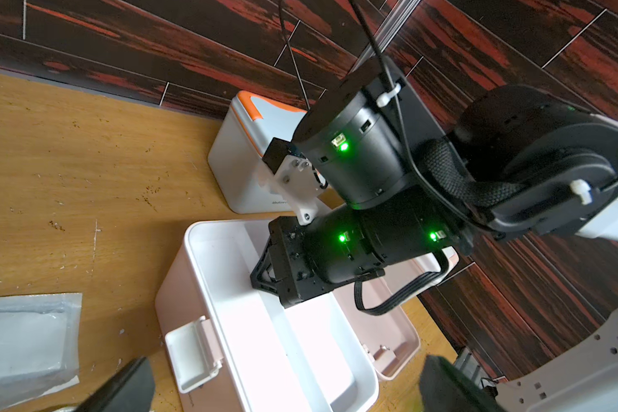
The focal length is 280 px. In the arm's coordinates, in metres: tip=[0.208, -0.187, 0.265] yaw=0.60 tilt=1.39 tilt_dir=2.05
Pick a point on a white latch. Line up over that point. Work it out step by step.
White latch: pixel (192, 342)
Going straight down, the gripper lands: below the image
Gap right in the image ~ 0.004 m
Gap up in the image ~ 0.070 m
Image right, in the arm's axes = (cos(yaw), sin(yaw)) = (cos(0.60), sin(0.60)) = (0.825, 0.565)
Image up, in the arm's axes = (-sin(yaw), cos(yaw)) = (-0.565, 0.825)
Move = gap right * image right + gap up * image up = 0.004 * (0.825, 0.565) + 0.070 * (-0.565, 0.825) = (-0.036, 0.060) m
Target = tip + move = (0.208, -0.187) + (-0.036, 0.060) = (0.172, -0.127) m
Length of the move = sqrt((-0.036)**2 + 0.060**2) = 0.070 m
Lined up before moving (within 0.02 m)? 0.070 >= 0.02, so no
